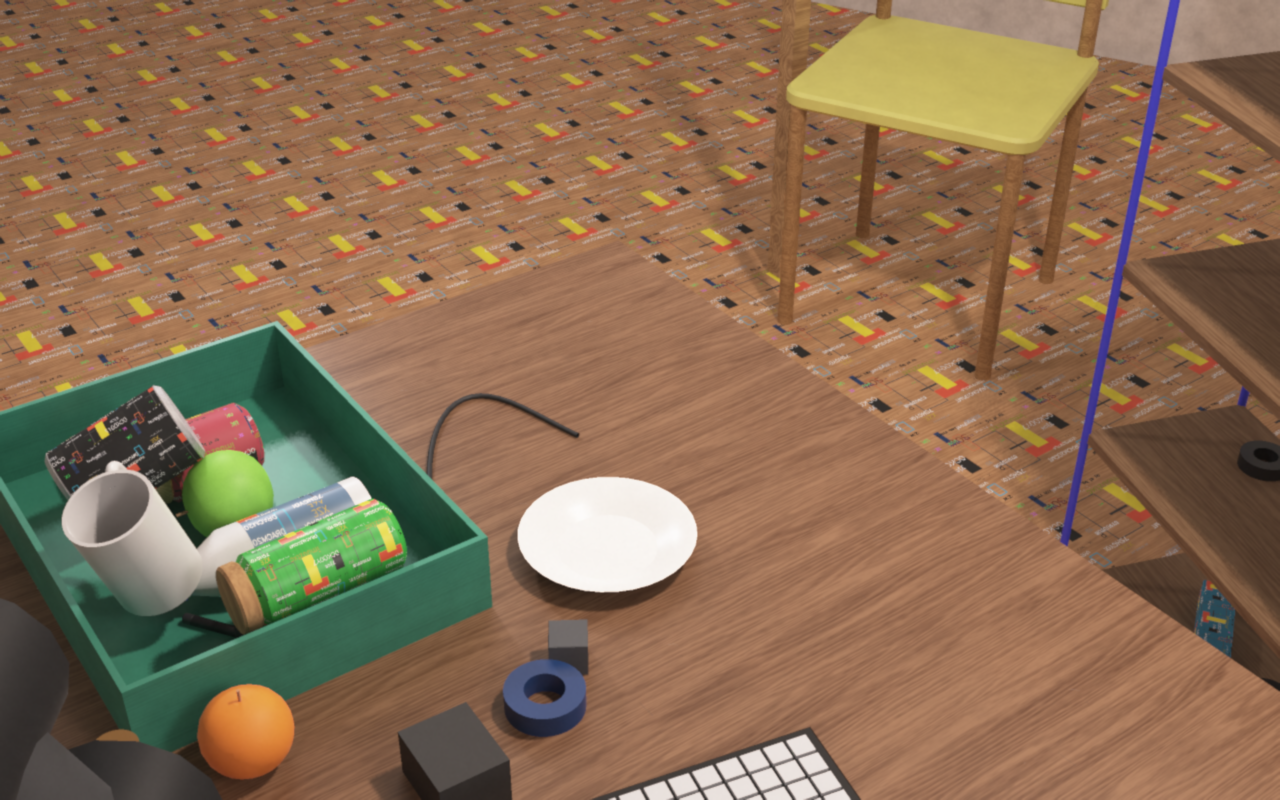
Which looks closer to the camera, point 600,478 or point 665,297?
point 600,478

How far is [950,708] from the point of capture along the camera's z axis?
46.88 inches

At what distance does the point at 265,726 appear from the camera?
1.103 m

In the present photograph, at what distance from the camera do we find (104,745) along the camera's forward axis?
87.2 cm

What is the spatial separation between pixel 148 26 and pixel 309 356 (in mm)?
2954

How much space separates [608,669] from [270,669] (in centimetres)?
26.0

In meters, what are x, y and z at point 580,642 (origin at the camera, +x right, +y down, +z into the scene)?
(-0.046, 0.188, 1.205)

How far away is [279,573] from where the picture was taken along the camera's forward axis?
117.3cm

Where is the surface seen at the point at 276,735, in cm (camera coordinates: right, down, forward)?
(-25.9, 23.9, 110.7)

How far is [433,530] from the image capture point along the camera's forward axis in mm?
1325

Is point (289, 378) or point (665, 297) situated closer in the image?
point (289, 378)

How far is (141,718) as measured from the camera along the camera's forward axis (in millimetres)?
1121

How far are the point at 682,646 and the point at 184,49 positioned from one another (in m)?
3.152

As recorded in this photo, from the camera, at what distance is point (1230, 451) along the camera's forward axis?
2.079 metres

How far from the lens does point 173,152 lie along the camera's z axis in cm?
346.0

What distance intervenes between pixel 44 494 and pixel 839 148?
2.393 meters

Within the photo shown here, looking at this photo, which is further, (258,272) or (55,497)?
(258,272)

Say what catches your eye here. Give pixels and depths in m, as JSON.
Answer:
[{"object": "mug", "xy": [140, 556], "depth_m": 1.168}]
